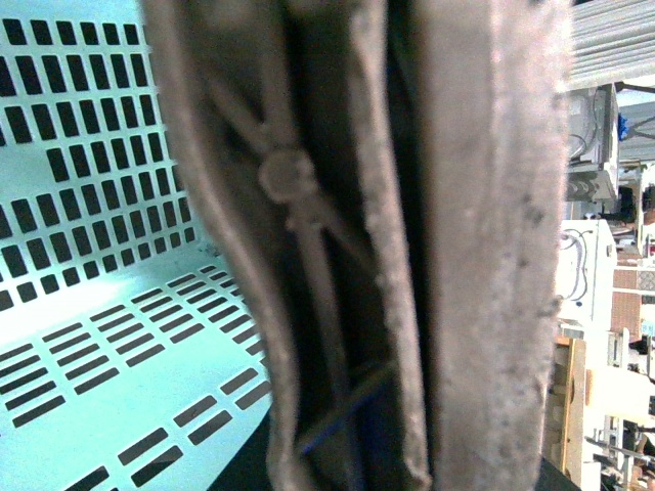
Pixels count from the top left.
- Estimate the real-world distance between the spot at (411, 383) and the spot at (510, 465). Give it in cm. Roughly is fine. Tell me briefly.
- Close to 2 centimetres.
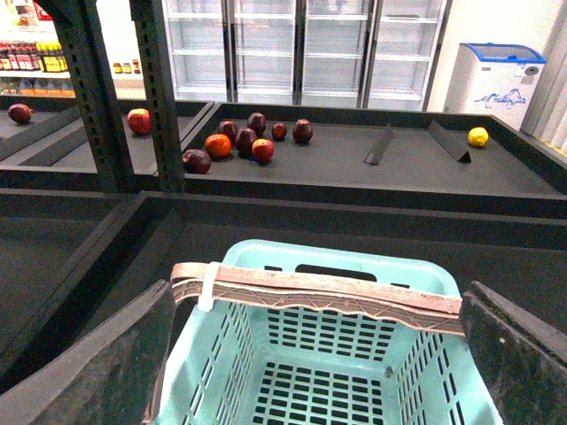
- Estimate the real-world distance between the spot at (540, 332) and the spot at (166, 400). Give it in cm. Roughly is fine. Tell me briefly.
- Close to 29 centimetres.
